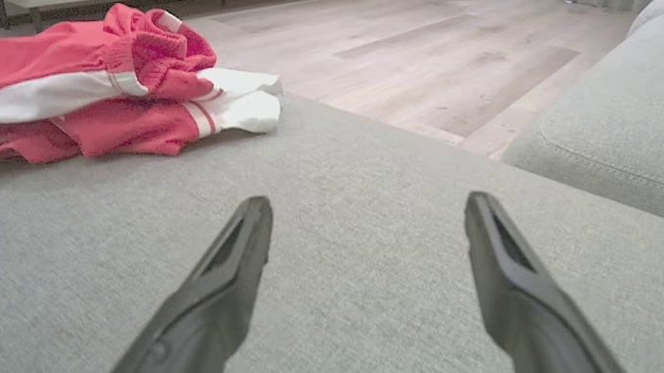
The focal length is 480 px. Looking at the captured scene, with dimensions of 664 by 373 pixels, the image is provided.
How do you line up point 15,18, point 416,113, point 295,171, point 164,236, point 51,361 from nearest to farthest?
point 51,361, point 164,236, point 295,171, point 416,113, point 15,18

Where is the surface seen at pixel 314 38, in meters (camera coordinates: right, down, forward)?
(-0.073, -0.635, 2.032)

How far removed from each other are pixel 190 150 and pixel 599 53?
87.51 inches

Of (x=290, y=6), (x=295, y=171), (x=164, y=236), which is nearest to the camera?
(x=164, y=236)

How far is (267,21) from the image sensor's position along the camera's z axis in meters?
2.219

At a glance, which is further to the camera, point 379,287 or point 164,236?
point 164,236

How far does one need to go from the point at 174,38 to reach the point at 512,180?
28.5cm

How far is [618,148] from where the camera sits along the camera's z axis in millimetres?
490

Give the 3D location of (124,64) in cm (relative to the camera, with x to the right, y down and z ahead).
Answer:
(-13.8, -8.2, 32.4)

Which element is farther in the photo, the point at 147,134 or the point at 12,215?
the point at 147,134

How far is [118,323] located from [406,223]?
0.541ft

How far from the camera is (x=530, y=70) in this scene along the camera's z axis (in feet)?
5.885

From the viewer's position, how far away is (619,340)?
0.717 ft

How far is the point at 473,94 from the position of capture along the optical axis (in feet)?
5.093

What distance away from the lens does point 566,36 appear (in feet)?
7.527

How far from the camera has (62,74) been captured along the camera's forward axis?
322 millimetres

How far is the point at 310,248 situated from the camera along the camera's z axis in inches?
10.74

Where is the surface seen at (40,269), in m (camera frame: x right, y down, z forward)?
(-0.153, 0.044, 0.260)

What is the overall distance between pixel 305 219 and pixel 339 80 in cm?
136.8

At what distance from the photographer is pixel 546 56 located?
6.457 ft

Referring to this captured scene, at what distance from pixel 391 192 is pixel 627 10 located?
3452 mm

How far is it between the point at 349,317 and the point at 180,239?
0.361ft

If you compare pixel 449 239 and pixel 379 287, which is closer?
pixel 379 287
